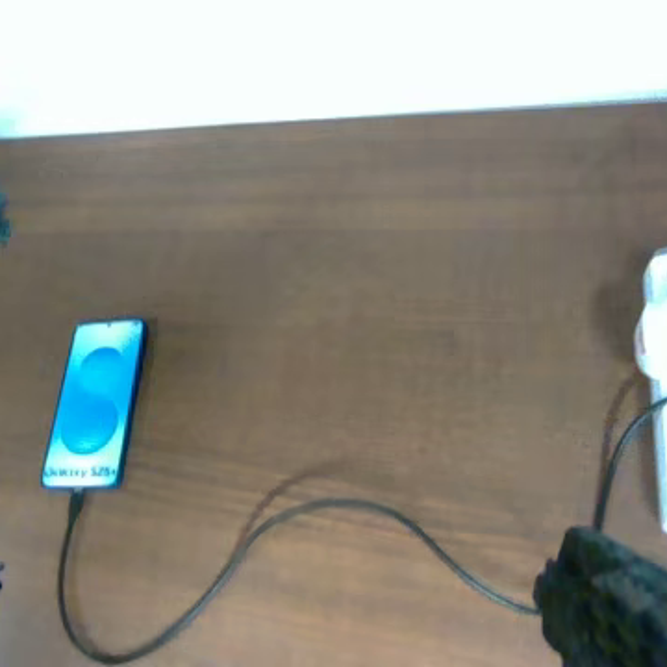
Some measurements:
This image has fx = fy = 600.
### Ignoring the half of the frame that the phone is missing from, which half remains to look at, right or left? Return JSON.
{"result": "left"}

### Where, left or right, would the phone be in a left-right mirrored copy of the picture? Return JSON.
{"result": "right"}

